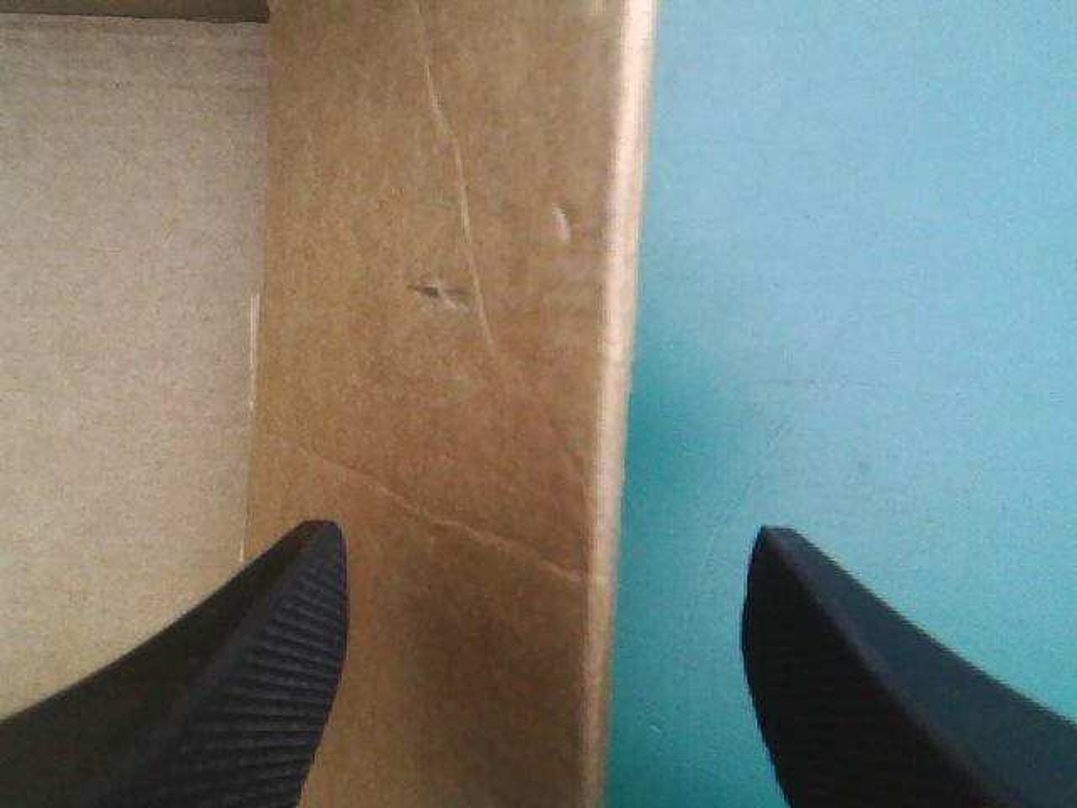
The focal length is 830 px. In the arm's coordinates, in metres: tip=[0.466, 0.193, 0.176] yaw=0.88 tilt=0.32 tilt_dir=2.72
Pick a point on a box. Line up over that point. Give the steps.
Box: pixel (401, 371)
Spot straight below the gripper: (545, 583)
Error right in the picture ≈ -0.024 m
Error up in the picture ≈ 0.029 m
Picture right, in the arm's axes = (cos(yaw), sin(yaw)) = (cos(0.88), sin(0.88)) = (0.637, 0.771)
Picture up, in the arm's axes = (-sin(yaw), cos(yaw)) = (-0.771, 0.637)
Move = error right * picture right + error up * picture up = -0.024 * (0.637, 0.771) + 0.029 * (-0.771, 0.637) = (-0.038, 0.000) m
New position = tip + move = (0.466, 0.193) + (-0.038, 0.000) = (0.428, 0.193) m
Distance to move = sqrt((-0.038)^2 + 0.000^2) = 0.038 m
Lined up before moving (within 0.02 m)? 0.038 >= 0.02, so no
